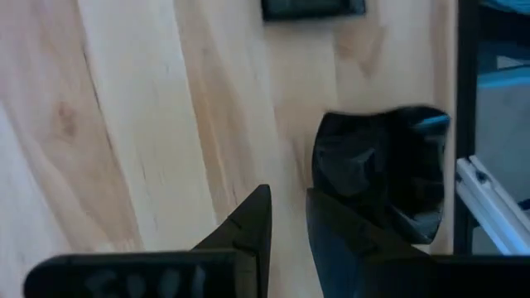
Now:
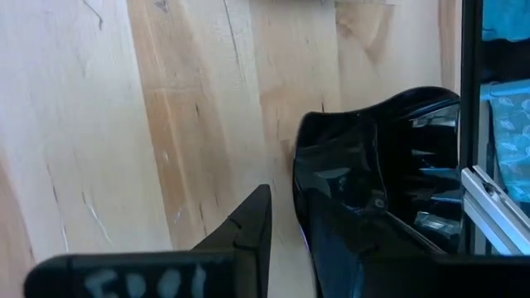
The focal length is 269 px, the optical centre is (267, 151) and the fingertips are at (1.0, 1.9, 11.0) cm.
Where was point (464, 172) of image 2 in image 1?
[459, 163]
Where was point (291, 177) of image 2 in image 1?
[302, 164]
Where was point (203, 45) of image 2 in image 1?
[230, 71]
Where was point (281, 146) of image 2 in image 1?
[291, 142]
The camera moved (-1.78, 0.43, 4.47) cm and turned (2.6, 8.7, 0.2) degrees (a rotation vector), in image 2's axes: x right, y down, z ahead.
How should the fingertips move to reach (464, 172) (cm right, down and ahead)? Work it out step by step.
Same point in image 1: (459, 163)
Lens distortion: small
Without the rotation = (459, 163) rotated by (-2.6, -8.7, -0.2) degrees = (403, 173)
Shift in x = 403 − 464 = -61 px
Pixels from centre = 403 − 267 = 136 px
Depth = (focal length × move right − pixels from centre × move ahead) ÷ shift = (269 × (-1.78) − 136 × 4.47) ÷ (-61) = (-478.82 − 607.92) ÷ (-61) = -1086.74 ÷ (-61) = 17.8 cm
Right of the camera ≈ 13.2 cm
Down from the camera ≈ 1.4 cm
From the fingertips = (right, down, depth) − fingertips = (13.2, 1.4, 17.8) − (1.0, 1.9, 11.0) = (12.2, -0.5, 6.8) cm
If I closed now, would that point be between the fingertips? no
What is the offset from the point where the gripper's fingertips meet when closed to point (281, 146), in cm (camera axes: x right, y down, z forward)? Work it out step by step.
Same point in image 1: (291, 142)
Lens distortion: small
Without the rotation = (291, 142) rotated by (-2.6, -8.7, -0.2) degrees = (250, 154)
Shift in x = 250 − 281 = -31 px
Pixels from centre = 250 − 267 = -17 px
Depth = (focal length × move right − pixels from centre × move ahead) ÷ shift = (269 × (-1.78) − (-17) × 4.47) ÷ (-31) = (-478.82 − (-75.99)) ÷ (-31) = -402.83 ÷ (-31) = 13.0 cm
Right of the camera = (x − centre x) × depth ÷ focal length = (281 − 267) × 13.0 ÷ 269 = 0.7 cm
Down from the camera = (y − centre y) × depth ÷ focal length = (146 − 151) × 13.0 ÷ 269 = -0.2 cm
From the fingertips = (right, down, depth) − fingertips = (0.7, -0.2, 13.0) − (1.0, 1.9, 11.0) = (-0.3, -2.1, 2.0) cm
If I closed now, would that point be between the fingertips? no
